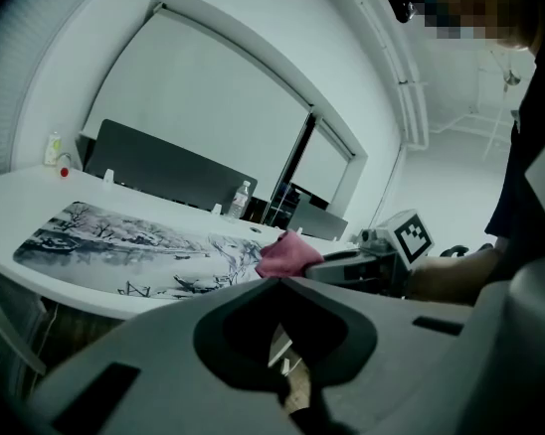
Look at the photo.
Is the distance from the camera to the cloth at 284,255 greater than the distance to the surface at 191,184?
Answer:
No.
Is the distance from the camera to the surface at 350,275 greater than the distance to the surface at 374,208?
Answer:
No.
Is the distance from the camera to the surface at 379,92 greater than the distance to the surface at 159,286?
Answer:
Yes.
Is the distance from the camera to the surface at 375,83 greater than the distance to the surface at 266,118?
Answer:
Yes.
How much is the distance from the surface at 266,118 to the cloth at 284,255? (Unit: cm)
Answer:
99.5 cm.
